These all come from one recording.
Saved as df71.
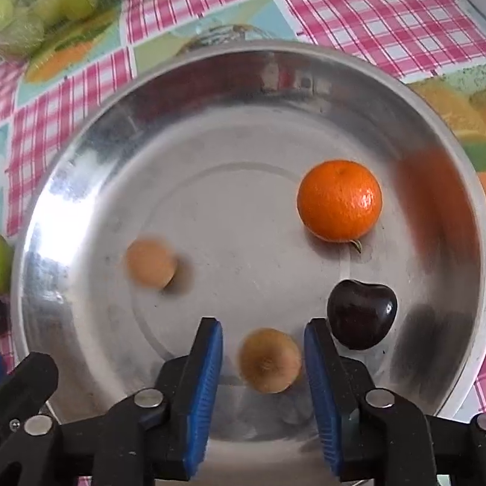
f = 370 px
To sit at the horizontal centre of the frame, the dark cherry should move left.
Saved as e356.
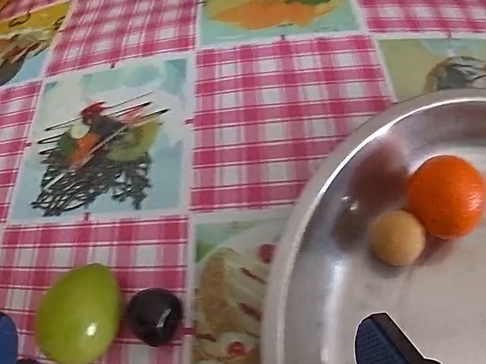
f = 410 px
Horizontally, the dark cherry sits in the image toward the left.
